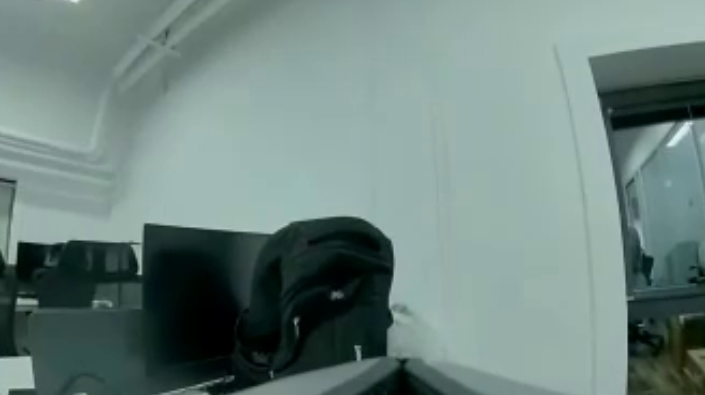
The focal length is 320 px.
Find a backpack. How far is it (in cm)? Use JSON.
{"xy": [325, 282], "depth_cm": 58.6}
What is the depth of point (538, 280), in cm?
99.1
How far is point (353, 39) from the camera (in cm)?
155.9
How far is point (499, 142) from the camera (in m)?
1.128
